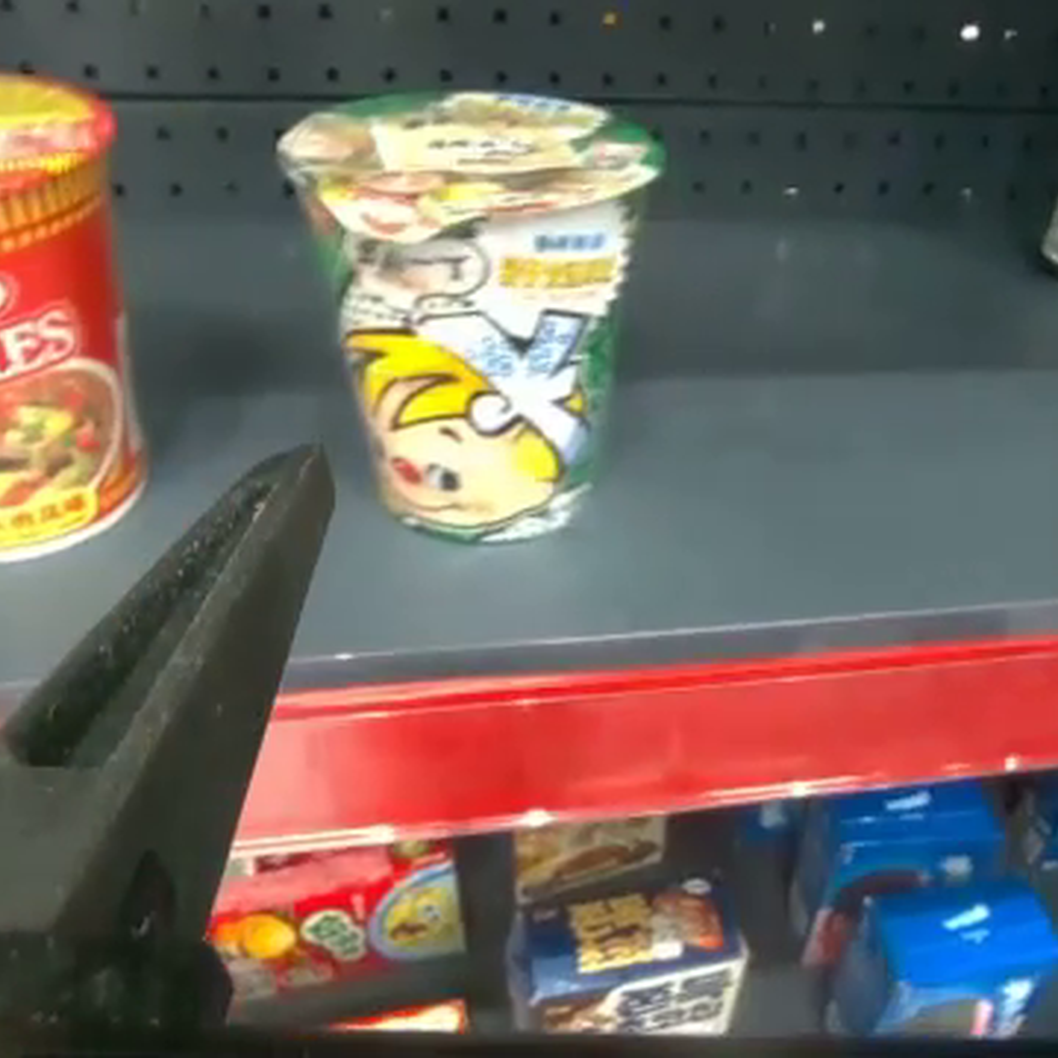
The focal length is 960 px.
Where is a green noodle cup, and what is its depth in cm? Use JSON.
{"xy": [468, 189], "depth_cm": 20.9}
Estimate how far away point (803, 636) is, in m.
0.261
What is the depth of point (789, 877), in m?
0.648
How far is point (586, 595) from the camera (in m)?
0.263
